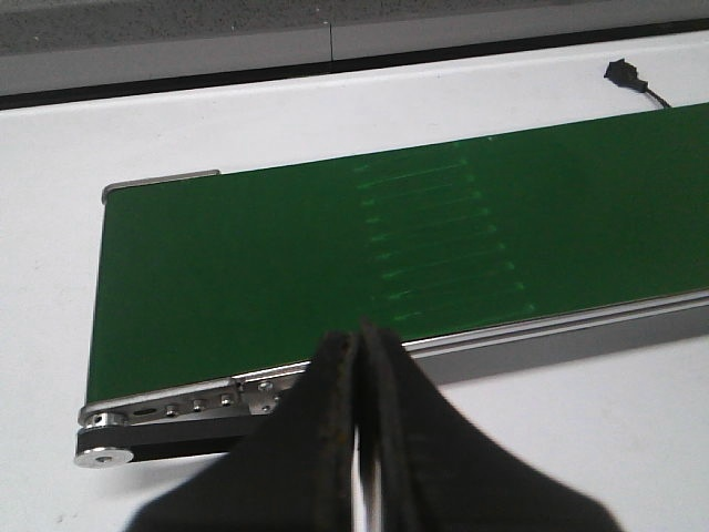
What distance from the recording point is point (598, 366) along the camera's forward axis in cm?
36.6

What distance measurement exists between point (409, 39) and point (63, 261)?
0.37m

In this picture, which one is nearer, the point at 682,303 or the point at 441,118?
the point at 682,303

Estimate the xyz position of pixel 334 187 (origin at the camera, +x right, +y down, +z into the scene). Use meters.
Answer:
(-0.015, -0.036, 0.369)

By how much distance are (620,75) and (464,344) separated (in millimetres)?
362

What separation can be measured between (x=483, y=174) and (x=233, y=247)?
175mm

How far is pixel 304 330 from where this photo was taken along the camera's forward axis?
12.06 inches

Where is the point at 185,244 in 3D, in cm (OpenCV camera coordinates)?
(-10.7, 0.2, 34.2)

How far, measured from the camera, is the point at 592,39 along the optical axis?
22.71 inches

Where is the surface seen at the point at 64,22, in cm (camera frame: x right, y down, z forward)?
(-24.5, -18.4, 46.1)

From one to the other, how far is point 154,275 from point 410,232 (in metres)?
0.16

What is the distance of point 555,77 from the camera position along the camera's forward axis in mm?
543

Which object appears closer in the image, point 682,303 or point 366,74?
point 682,303

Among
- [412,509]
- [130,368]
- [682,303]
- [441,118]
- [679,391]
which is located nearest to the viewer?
[412,509]

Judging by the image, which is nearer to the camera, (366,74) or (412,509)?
(412,509)

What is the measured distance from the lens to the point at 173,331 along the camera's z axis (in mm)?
307

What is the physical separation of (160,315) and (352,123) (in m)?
0.27

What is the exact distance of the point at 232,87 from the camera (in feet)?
1.76

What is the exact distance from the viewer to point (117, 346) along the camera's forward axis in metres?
0.30

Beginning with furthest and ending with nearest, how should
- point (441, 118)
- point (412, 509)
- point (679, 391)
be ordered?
point (441, 118)
point (679, 391)
point (412, 509)

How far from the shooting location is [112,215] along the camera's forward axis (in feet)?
1.17

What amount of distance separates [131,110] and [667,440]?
19.92 inches

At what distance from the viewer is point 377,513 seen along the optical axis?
0.292ft
